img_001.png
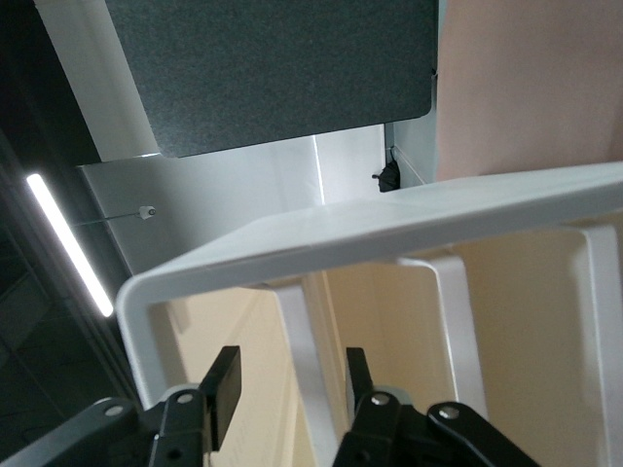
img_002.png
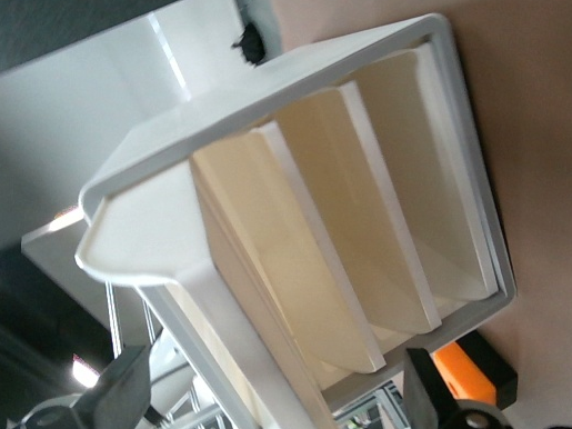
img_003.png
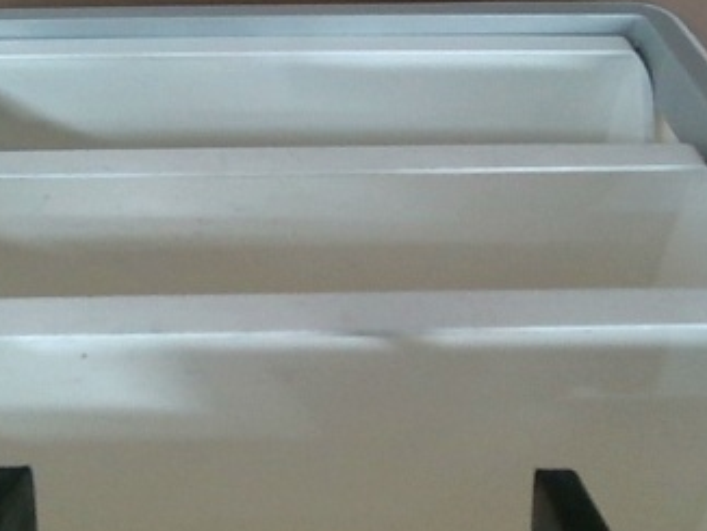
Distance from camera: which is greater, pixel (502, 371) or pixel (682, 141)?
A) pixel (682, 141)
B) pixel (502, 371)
A
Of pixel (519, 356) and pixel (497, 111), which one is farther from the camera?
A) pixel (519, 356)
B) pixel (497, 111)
B
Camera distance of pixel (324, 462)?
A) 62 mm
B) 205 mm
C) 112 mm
B
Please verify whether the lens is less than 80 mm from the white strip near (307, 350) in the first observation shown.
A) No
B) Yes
A
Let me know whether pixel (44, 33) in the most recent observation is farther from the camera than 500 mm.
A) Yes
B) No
B
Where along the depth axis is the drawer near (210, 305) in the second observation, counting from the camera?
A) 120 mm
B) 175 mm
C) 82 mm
B
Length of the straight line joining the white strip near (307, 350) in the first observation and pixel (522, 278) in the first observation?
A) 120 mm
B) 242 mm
A
